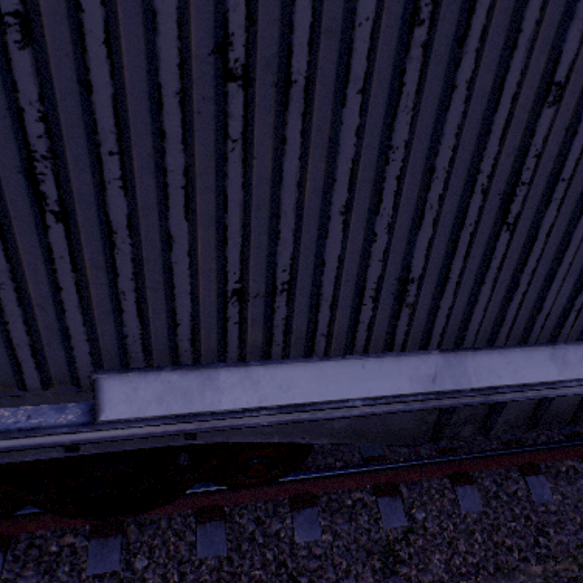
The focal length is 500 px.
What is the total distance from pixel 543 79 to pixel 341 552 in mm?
3706

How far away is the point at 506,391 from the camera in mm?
3530

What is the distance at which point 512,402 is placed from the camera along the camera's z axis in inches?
151

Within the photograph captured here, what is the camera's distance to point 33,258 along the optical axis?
270 cm

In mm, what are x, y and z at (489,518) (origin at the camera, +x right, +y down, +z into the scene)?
(1824, 2091, 4269)

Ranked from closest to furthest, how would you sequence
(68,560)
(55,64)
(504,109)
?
(55,64) < (504,109) < (68,560)

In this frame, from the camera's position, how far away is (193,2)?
2.19 meters

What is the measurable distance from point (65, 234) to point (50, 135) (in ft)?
1.57

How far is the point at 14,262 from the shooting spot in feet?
8.79

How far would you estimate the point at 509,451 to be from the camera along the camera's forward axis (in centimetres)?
461

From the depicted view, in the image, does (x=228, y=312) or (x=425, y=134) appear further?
(x=228, y=312)

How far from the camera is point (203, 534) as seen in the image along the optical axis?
4016 mm

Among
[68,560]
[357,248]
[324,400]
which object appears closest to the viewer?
[357,248]

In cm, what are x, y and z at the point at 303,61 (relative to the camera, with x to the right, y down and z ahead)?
(7, -105, 233)

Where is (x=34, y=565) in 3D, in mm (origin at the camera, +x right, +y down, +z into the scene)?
(-1835, 2005, 3820)

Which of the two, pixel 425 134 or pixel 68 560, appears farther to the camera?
pixel 68 560

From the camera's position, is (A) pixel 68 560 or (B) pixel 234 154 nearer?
(B) pixel 234 154

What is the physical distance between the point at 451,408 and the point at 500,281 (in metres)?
1.08

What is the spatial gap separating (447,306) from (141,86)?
2.19 metres

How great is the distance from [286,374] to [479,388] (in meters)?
1.46

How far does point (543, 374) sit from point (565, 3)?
97.7 inches

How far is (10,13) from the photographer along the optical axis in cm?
211

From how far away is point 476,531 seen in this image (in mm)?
4174
